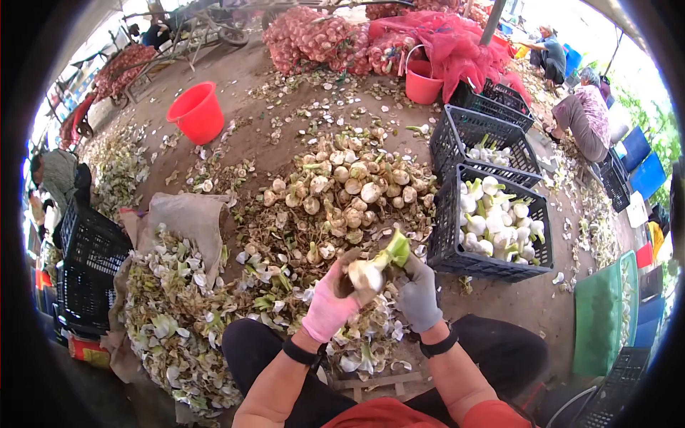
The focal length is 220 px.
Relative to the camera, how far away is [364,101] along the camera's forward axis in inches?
43.21

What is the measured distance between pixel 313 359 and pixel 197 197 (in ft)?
2.679

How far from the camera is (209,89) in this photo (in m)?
0.779

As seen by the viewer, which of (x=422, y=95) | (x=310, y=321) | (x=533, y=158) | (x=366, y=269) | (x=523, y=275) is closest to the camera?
(x=310, y=321)

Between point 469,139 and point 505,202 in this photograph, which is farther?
point 469,139

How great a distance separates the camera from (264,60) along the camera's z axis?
4.622ft

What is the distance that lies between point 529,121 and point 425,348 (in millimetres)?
1337

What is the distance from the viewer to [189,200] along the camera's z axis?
0.721 metres

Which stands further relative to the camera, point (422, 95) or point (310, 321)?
point (422, 95)

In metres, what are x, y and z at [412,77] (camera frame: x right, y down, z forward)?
(0.302, -0.694, 0.964)

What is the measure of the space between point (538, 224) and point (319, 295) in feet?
2.493

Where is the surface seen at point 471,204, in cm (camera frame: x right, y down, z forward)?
(34.8, -1.9, 59.3)

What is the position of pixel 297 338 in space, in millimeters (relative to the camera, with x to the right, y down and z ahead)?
(-82, 184, 269)

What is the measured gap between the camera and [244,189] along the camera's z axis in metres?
0.852

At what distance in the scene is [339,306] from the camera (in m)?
0.281

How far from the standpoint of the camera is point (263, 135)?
0.972 metres

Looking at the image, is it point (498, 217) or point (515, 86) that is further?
point (515, 86)

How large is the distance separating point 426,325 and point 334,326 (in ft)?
0.440

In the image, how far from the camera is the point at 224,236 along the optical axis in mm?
753

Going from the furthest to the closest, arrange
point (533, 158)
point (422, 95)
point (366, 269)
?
1. point (422, 95)
2. point (533, 158)
3. point (366, 269)

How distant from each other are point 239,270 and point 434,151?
0.959 m

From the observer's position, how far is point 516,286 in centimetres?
70.5

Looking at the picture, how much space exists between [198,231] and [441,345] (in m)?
0.857
